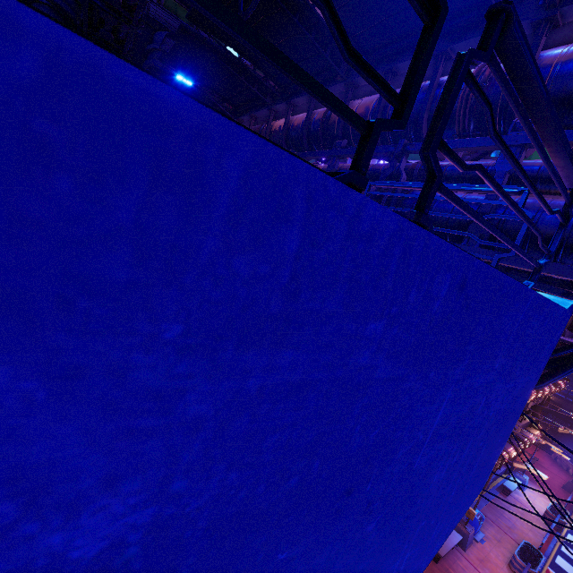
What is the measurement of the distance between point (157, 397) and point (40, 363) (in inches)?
11.3

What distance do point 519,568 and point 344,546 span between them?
2256 centimetres

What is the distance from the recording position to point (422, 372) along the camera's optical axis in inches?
66.6

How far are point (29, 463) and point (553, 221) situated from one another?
22.7ft

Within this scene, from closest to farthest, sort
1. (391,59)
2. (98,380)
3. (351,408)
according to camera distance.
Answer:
(98,380) → (351,408) → (391,59)

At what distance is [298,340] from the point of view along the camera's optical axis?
3.40 feet

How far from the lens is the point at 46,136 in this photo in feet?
1.69

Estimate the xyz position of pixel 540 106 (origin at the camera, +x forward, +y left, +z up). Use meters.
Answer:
(2.00, -1.78, 1.26)

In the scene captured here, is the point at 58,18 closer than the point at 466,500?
No

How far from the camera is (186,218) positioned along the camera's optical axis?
69 cm

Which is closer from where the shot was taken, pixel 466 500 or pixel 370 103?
pixel 466 500

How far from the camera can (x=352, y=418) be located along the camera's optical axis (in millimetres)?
1418

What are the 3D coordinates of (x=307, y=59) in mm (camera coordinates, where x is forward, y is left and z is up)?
(9562, -702, 7575)

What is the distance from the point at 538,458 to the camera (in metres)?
29.0

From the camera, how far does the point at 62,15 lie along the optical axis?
19.1m

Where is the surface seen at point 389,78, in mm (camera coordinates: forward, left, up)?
(7965, -2850, 5787)

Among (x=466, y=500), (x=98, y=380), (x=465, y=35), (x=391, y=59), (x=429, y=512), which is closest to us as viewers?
(x=98, y=380)

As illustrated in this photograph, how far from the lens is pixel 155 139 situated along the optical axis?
0.61m

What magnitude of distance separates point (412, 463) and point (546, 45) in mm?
8487

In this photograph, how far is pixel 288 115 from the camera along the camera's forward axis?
11930 millimetres

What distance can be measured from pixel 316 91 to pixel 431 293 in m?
1.06

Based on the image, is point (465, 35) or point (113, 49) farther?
point (113, 49)

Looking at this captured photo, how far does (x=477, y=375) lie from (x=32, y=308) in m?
2.72
